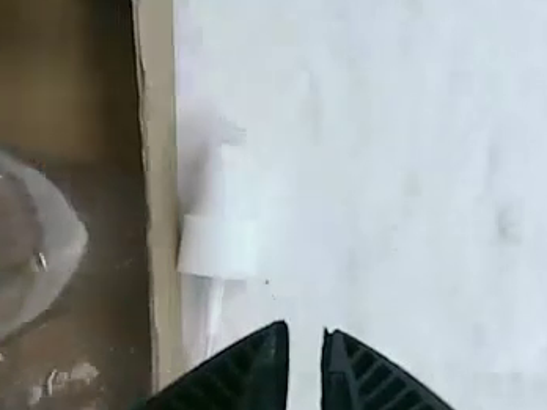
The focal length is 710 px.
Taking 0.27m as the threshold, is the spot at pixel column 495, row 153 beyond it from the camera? nope
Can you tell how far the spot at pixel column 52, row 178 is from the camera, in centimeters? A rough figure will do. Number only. 22
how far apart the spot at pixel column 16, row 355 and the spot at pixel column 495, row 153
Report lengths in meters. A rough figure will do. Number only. 0.16
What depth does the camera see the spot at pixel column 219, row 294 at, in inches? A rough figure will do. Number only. 8
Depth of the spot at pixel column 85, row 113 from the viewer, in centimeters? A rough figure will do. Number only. 22
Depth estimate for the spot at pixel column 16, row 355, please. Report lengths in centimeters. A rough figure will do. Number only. 22
